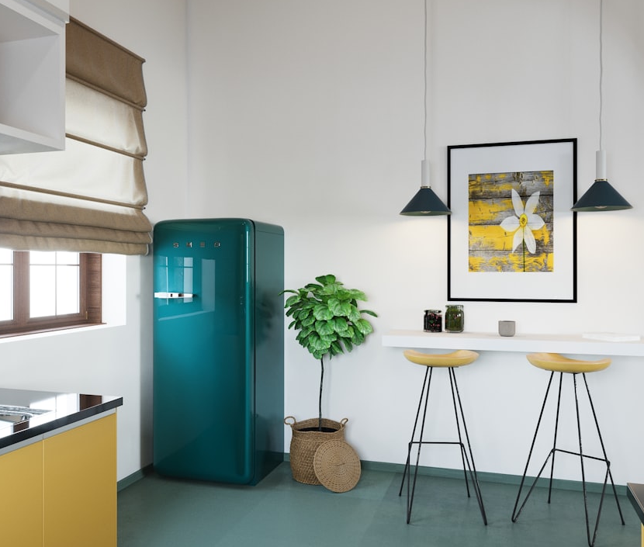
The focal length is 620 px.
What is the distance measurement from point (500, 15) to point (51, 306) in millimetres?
3200

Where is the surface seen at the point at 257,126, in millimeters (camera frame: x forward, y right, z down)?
(4295, -454, -1033)

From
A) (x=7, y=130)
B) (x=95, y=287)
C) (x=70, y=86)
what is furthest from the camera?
(x=95, y=287)

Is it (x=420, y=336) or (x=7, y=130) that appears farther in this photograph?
(x=420, y=336)

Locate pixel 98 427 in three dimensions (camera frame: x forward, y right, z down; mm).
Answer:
(2269, -829, 571)

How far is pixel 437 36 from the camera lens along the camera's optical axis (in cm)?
396

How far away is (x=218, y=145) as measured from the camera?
4.37 meters

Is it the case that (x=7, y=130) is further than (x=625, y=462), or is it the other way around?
(x=625, y=462)

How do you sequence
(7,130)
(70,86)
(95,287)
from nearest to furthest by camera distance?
(7,130), (70,86), (95,287)

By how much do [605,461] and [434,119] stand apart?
2.23 meters

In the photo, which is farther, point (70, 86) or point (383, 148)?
point (383, 148)

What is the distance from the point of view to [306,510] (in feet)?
11.2

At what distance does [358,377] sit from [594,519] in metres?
1.57

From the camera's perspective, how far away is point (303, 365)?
4221 millimetres

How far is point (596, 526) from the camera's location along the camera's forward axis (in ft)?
9.62

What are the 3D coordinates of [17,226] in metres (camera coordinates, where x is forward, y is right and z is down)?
(2.82, -1.41, -0.22)

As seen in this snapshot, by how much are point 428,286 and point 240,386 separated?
1.34 m

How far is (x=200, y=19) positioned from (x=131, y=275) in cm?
198

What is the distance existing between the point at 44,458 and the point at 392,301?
8.18ft

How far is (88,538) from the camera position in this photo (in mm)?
2236

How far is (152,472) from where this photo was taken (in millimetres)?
3963

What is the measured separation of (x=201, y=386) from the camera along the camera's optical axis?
12.3 ft

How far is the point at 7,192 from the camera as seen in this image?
2.76 m
